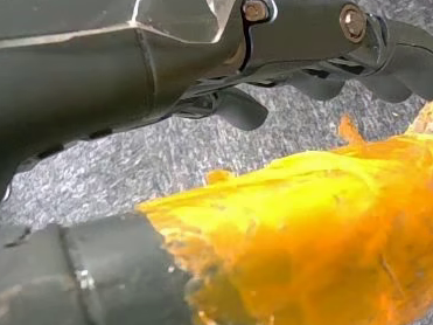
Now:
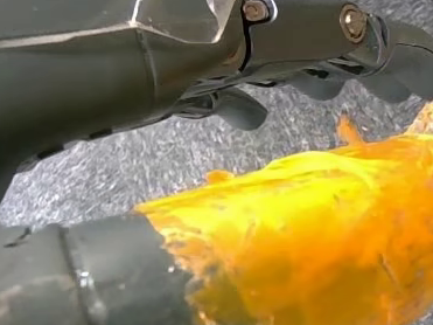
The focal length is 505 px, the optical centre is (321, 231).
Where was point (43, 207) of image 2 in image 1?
[69, 180]
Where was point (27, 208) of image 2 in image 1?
[53, 180]
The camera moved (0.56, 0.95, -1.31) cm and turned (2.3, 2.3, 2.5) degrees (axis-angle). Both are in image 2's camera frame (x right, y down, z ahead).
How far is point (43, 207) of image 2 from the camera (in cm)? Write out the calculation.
Same point in image 1: (69, 180)
Lens distortion: small
Corrected for the turn = (69, 180) rotated by (-2.3, -2.3, -2.5) degrees = (42, 211)
Shift in y = 211 - 207 = 4 px, too small to triangulate
Depth: about 108.3 cm
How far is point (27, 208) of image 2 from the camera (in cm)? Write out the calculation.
Same point in image 1: (53, 180)
Lens distortion: small
Corrected for the turn = (53, 180) rotated by (-2.3, -2.3, -2.5) degrees = (26, 212)
Shift in y = 212 - 208 = 4 px, too small to triangulate
Depth: about 110.8 cm
